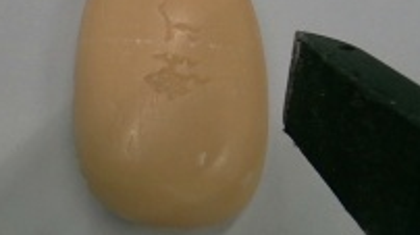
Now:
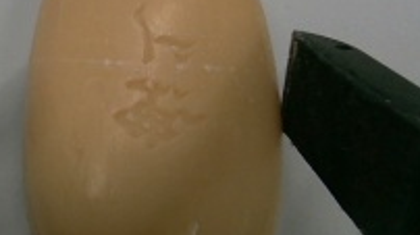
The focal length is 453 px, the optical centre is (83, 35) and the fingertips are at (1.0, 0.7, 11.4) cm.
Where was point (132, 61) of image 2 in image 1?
[157, 40]
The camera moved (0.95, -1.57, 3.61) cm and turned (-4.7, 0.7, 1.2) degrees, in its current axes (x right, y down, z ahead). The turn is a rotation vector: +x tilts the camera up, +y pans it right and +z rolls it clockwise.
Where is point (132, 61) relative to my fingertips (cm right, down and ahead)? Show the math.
Same point in image 1: (157, 40)
Lens distortion: small
Corrected for the turn = (157, 40) rotated by (4.7, -0.7, -1.2) degrees = (151, 1)
Disparity in y = 1 − 61 = -60 px
Pixels from centre = 1 − 35 = -34 px
Depth = (focal length × move down − pixels from centre × move ahead) / disparity = (453 × (-1.57) − (-34) × 3.61) / (-60) = (-711.21 − (-122.74)) / (-60) = -588.47 / (-60) = 9.8 cm
Right of the camera = (x − centre x) × depth / focal length = (132 − 83) × 9.8 / 453 = 1.1 cm
Down from the camera = (y − centre y) × depth / focal length = (61 − 35) × 9.8 / 453 = 0.6 cm
From the fingertips = (right, down, depth) − fingertips = (1.1, 0.6, 9.8) − (1.0, 0.7, 11.4) = (0.1, -0.1, -1.6) cm
Between the fingers? yes
